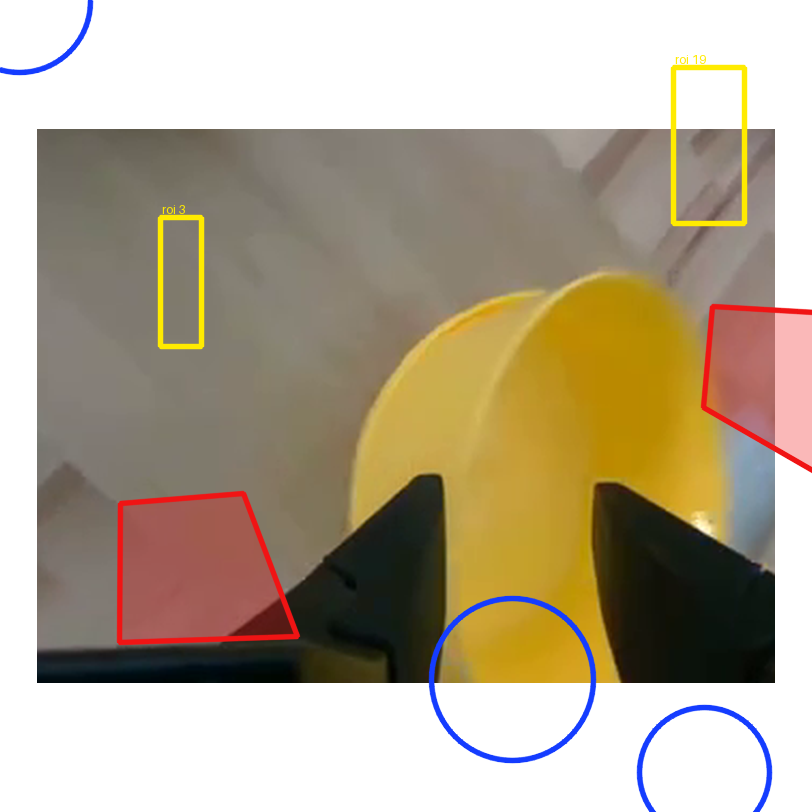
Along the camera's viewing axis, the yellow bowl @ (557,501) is 22.5cm out.
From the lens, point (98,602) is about 33.0cm away.
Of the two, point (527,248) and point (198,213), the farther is point (527,248).
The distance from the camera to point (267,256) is 22.0cm.
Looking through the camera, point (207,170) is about 21.5cm away.
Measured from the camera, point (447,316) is 23.8cm away.
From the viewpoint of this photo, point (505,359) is 15.7cm away.
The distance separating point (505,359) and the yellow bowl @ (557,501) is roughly 8.5cm.
